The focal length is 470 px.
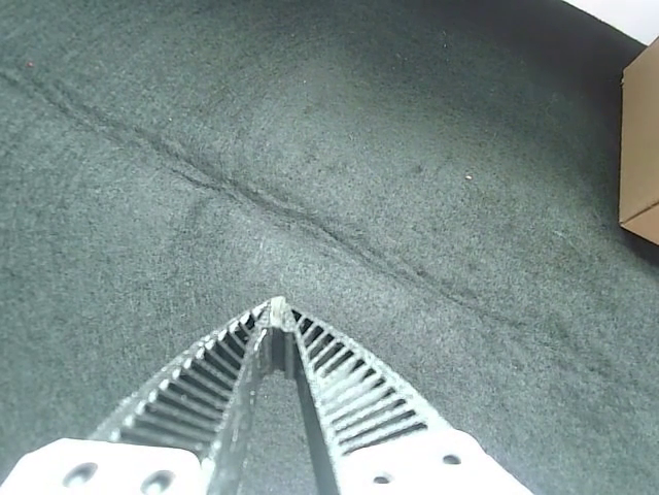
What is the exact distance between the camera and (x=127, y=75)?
213mm

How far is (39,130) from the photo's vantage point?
0.190 meters

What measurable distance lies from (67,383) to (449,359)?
0.140 metres

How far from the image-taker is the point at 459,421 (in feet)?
0.598

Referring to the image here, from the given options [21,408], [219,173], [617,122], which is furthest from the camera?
[617,122]

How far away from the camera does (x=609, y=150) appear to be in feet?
0.956

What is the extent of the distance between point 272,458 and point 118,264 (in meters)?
0.088

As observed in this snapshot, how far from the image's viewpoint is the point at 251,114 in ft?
0.714

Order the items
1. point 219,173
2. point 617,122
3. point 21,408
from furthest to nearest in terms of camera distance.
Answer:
1. point 617,122
2. point 219,173
3. point 21,408

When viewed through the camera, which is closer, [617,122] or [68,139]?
[68,139]

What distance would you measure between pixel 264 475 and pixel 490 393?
0.316ft

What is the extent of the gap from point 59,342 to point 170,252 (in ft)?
0.156

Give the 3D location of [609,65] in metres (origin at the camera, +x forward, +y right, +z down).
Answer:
(0.334, 0.206, -0.124)

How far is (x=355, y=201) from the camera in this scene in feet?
0.694

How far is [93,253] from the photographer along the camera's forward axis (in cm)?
17.4

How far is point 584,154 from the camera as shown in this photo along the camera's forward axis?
27.8cm

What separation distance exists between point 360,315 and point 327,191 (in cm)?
5.8

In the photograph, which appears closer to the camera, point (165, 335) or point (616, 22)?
point (165, 335)

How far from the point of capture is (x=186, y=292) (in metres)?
0.174

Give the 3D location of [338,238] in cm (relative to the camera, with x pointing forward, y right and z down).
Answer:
(20.2, 0.8, 0.0)

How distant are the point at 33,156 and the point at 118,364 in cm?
9.1

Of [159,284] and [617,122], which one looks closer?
[159,284]

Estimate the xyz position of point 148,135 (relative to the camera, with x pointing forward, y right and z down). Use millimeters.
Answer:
(202, -74, -45)
